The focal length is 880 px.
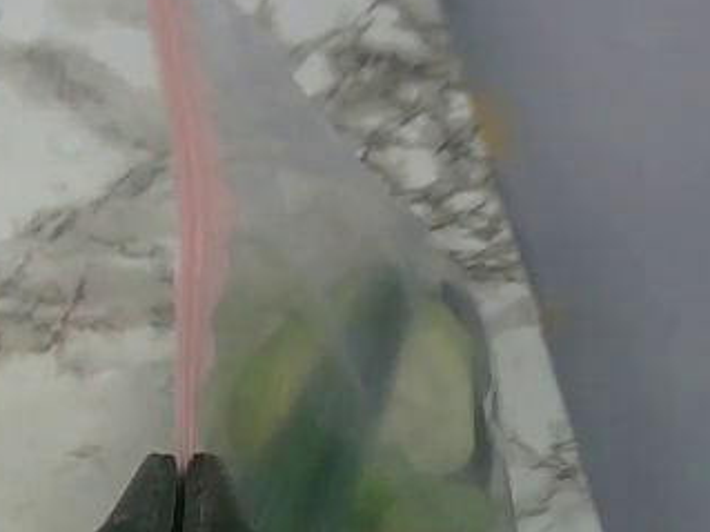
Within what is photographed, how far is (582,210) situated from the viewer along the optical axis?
1.565 feet

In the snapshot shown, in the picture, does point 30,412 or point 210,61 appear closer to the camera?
point 30,412

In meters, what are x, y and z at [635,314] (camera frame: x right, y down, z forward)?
(0.140, 0.026, 0.465)

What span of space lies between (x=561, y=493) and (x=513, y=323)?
3.66 inches

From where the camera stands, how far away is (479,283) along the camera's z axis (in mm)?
469

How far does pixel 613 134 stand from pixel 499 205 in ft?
0.21

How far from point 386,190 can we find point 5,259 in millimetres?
190

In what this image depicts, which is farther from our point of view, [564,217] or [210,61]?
[564,217]

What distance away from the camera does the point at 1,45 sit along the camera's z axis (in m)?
0.38

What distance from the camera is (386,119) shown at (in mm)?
462

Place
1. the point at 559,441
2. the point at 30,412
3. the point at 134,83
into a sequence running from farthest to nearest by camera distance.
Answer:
the point at 559,441 > the point at 134,83 > the point at 30,412

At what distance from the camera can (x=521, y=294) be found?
480 millimetres

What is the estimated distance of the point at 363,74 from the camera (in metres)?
0.46

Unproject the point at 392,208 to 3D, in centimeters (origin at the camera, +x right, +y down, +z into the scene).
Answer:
(1.7, -2.8, 44.8)

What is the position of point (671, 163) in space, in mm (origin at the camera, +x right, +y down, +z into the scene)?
(142, -45, 429)

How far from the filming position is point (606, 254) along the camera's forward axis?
47.0 centimetres

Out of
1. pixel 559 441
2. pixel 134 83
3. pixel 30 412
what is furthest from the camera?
pixel 559 441

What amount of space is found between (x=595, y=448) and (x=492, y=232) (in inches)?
5.15

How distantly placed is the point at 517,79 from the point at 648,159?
0.09m

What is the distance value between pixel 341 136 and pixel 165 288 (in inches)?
4.75

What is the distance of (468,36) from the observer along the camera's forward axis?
0.50 meters

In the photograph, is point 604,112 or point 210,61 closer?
point 210,61

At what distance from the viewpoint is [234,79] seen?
421 mm
